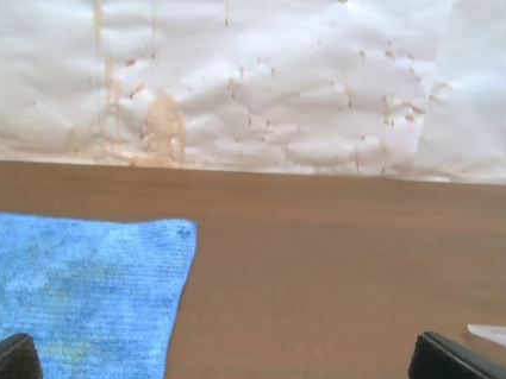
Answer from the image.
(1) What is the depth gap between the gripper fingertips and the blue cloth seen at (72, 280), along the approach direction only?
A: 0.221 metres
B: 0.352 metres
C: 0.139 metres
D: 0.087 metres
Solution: A
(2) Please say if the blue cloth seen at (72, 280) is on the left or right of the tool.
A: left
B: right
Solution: A
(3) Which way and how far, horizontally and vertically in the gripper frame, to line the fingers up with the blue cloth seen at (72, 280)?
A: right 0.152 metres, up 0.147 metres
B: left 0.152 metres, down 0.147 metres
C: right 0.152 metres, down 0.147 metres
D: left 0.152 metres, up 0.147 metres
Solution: B
